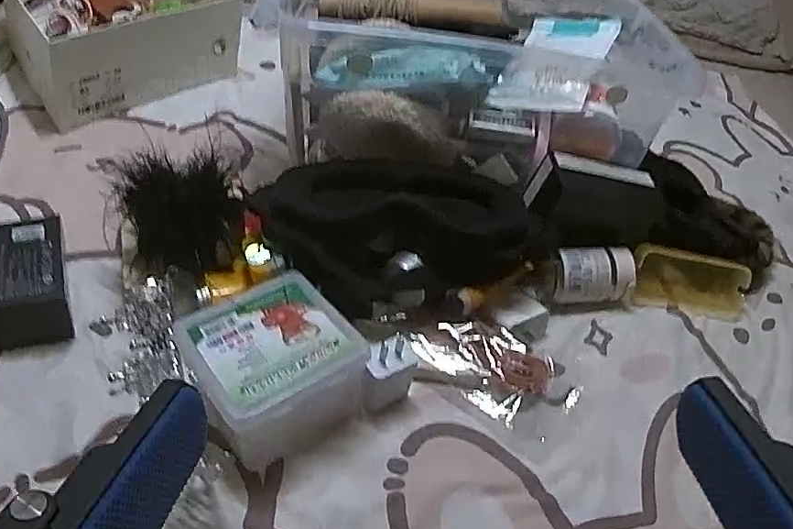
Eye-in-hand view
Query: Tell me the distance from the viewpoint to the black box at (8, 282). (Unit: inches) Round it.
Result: 12 in, roughly.
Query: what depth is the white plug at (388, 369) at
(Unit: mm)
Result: About 350 mm.
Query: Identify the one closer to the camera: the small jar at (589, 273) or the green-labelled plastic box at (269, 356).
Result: The green-labelled plastic box is nearer.
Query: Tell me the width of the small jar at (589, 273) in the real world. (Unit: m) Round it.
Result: 0.05 m or so.
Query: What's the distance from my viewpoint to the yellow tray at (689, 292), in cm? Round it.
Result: The depth is 51 cm.
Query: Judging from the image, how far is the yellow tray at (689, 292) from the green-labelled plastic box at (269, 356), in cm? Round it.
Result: 40 cm or so.
